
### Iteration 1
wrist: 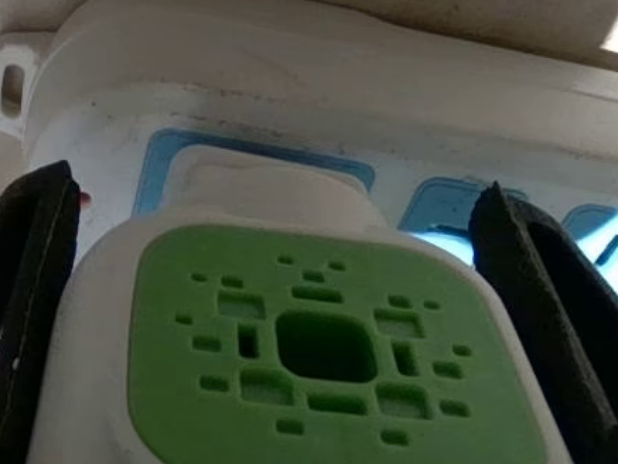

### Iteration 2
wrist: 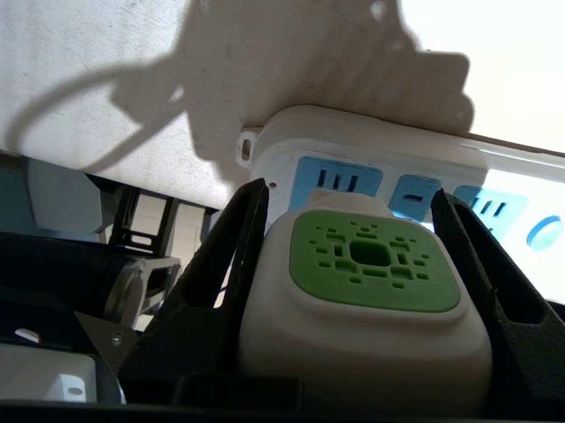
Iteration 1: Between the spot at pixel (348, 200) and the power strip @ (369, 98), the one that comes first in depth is the spot at pixel (348, 200).
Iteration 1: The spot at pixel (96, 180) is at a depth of 14.4 cm.
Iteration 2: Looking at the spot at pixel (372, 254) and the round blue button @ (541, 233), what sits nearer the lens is the spot at pixel (372, 254).
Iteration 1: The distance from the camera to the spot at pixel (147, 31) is 14.2 cm.
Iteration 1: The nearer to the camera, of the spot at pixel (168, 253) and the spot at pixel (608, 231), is the spot at pixel (168, 253).
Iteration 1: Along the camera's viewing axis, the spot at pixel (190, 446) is 7.2 cm out.
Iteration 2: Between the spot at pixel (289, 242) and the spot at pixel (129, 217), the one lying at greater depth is the spot at pixel (129, 217).
